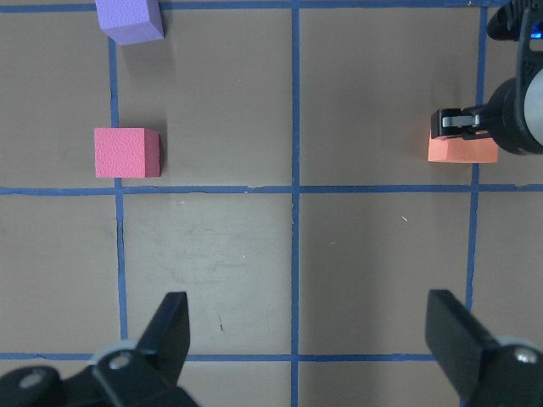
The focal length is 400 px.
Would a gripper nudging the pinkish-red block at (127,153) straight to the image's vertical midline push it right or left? Right
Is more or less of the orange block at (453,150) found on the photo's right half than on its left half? More
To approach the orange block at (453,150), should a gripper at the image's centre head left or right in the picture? Right
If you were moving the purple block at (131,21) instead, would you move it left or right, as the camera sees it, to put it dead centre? Right
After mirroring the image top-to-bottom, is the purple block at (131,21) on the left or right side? Left
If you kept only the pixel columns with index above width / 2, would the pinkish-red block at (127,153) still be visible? No
